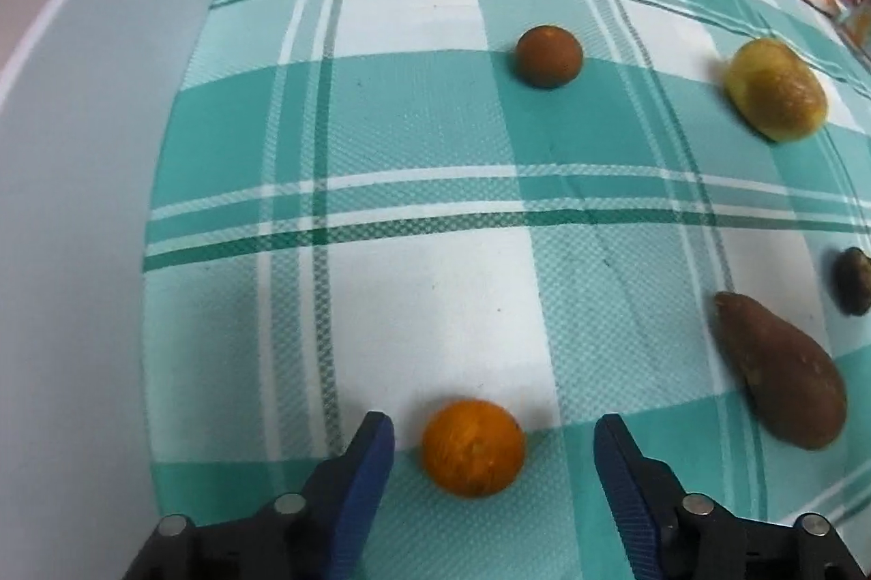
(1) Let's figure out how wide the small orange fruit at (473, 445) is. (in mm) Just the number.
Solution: 31
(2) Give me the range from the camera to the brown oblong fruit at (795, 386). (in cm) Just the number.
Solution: 13.5
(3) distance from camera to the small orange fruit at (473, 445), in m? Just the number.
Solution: 0.117
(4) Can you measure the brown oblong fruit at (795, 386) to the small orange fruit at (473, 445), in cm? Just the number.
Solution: 12.9
